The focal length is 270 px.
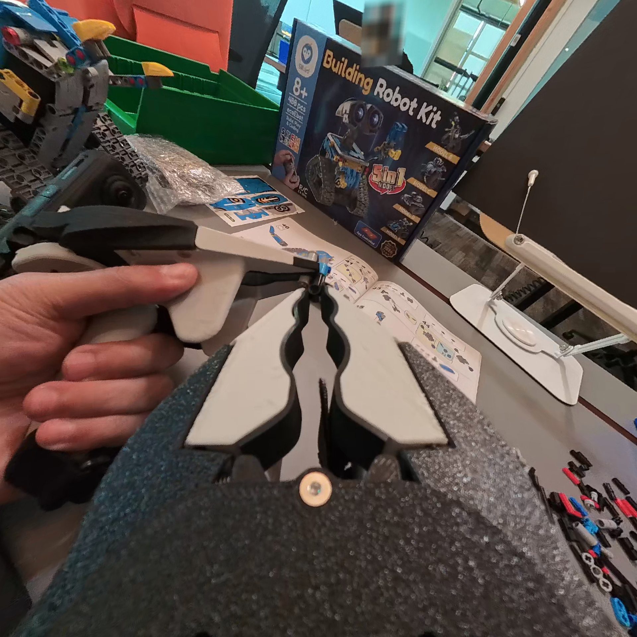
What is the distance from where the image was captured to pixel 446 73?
317.1 centimetres

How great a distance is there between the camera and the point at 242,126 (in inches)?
18.31

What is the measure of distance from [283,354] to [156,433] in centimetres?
4.1

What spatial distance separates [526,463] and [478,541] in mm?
311

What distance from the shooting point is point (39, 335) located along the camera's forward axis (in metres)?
0.116

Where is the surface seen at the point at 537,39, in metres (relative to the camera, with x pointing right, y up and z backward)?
(1.383, 1.763, -1.690)

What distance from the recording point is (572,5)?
7.420 feet

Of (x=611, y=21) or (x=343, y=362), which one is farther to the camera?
(x=611, y=21)

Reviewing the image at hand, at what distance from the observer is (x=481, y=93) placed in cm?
112.5

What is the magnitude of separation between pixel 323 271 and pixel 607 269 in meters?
0.366

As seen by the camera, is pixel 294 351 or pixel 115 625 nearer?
pixel 115 625

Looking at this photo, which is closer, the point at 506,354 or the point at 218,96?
the point at 506,354

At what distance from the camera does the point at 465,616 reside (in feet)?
0.123

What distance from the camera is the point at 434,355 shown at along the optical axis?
338mm

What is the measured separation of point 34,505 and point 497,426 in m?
0.384

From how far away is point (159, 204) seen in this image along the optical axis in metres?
0.329

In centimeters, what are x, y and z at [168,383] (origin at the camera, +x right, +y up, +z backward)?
(-8.6, -3.7, -15.3)
